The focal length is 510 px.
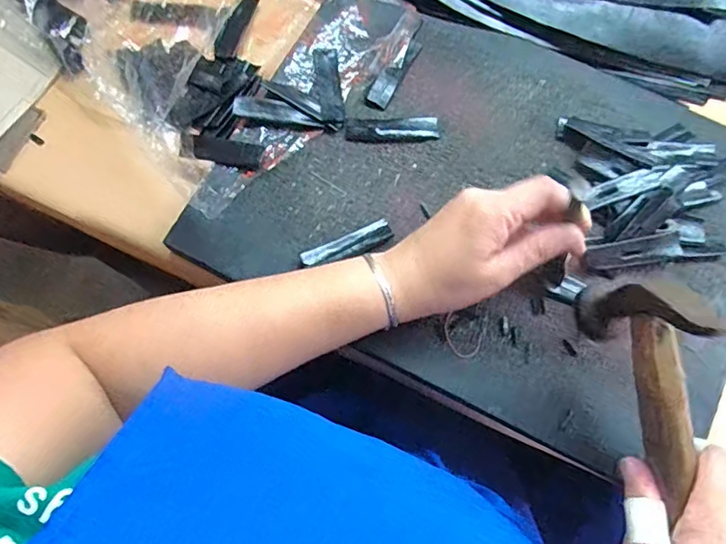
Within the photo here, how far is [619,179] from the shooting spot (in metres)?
0.38

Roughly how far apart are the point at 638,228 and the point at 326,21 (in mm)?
301

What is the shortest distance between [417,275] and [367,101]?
0.17m

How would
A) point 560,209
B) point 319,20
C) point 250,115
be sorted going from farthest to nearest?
point 319,20, point 250,115, point 560,209

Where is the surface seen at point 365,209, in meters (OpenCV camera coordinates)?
(0.002, -0.047, 0.387)

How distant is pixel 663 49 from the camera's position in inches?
17.17

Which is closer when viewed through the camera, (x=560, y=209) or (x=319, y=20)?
(x=560, y=209)

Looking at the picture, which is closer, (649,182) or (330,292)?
(330,292)

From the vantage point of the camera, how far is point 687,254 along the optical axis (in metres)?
0.37

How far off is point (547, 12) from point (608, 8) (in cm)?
5.2

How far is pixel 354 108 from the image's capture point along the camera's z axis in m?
0.41

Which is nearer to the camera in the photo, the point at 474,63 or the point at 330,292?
the point at 330,292

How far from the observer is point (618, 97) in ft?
1.39

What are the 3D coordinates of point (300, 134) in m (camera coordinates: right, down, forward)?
(-0.049, -0.108, 0.400)

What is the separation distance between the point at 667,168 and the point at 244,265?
320 mm

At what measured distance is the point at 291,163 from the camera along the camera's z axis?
39.4cm

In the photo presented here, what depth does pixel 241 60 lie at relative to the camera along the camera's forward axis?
1.452 feet

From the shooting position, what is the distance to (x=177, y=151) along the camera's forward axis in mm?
398

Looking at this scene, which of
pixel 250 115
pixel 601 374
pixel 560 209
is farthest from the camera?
pixel 250 115

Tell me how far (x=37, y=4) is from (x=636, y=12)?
49.7cm

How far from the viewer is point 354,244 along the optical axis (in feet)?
1.24

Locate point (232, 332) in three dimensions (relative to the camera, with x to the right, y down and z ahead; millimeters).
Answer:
(-78, 36, 305)

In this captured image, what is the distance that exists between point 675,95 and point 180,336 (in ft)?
1.48
